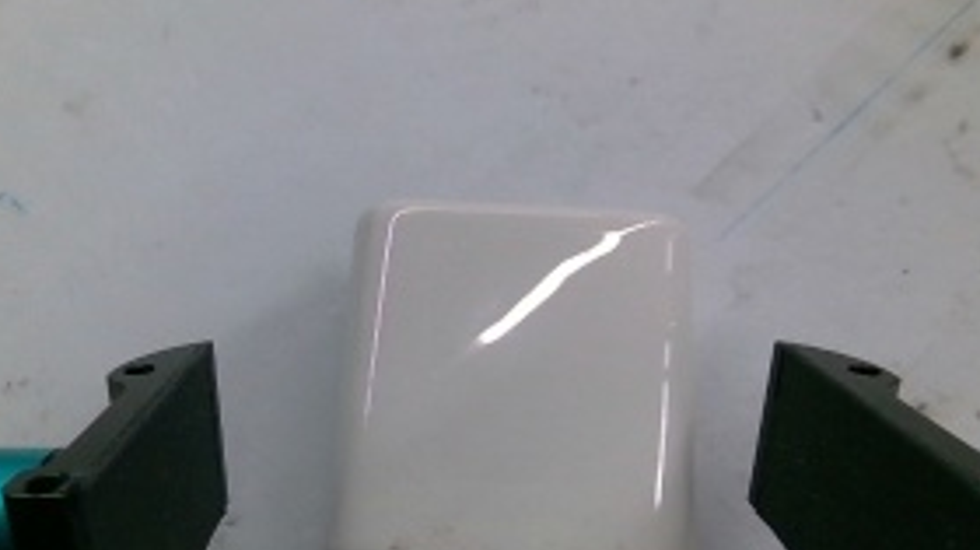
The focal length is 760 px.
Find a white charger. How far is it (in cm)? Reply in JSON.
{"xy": [519, 373], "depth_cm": 9.9}
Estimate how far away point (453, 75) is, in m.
0.140
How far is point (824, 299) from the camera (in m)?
0.127
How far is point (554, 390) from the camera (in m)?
0.098
